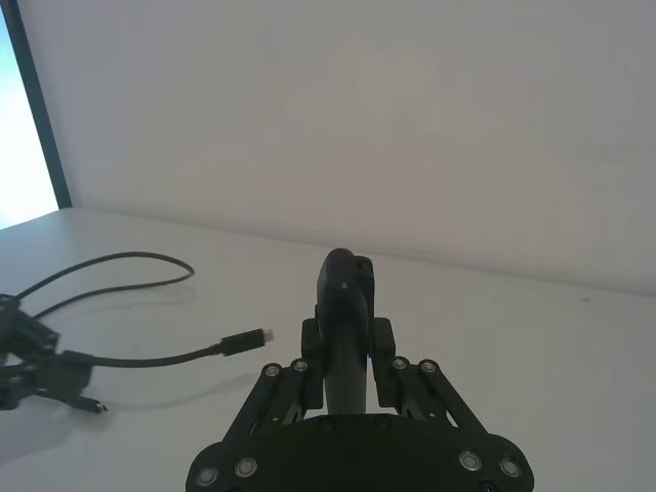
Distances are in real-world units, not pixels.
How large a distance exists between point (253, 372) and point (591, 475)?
0.928 feet

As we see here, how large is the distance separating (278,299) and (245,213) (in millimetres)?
239

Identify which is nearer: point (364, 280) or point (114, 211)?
point (364, 280)

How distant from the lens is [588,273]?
547mm

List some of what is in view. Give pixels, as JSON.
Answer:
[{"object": "data cable", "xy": [134, 362]}]

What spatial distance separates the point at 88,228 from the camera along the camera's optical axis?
0.648 m

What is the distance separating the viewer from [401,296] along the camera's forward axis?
49.5 cm

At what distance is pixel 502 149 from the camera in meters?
0.512

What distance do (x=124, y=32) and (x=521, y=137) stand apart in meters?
0.591

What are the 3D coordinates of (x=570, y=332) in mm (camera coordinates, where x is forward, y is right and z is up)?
(445, 268, -97)

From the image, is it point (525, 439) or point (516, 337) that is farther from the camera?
point (516, 337)

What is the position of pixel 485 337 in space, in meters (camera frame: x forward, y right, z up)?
(0.431, 0.167, -0.099)

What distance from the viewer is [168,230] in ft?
2.134

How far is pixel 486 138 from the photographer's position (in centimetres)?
51.3

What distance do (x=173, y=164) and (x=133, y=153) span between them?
0.082 m

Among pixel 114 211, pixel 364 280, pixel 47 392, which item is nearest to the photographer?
pixel 364 280

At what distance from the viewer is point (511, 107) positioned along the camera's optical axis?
0.488m

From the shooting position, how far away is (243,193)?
66.3cm
